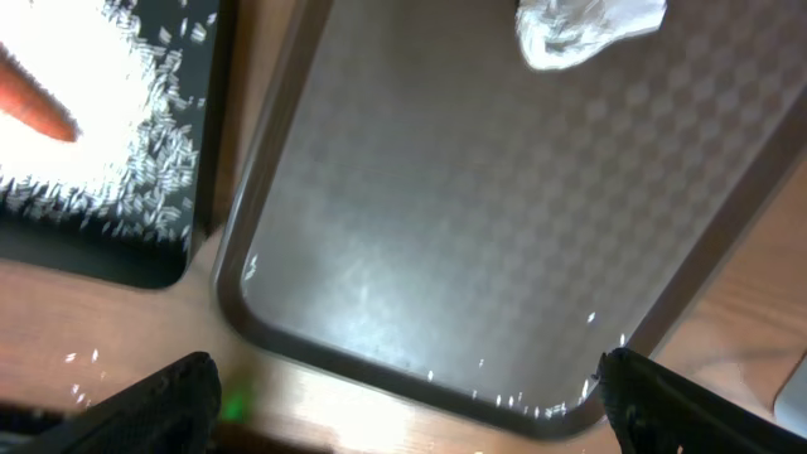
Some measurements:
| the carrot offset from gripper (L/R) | left: 20.7 centimetres |
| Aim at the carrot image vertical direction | up |
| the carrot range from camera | 22.1 centimetres |
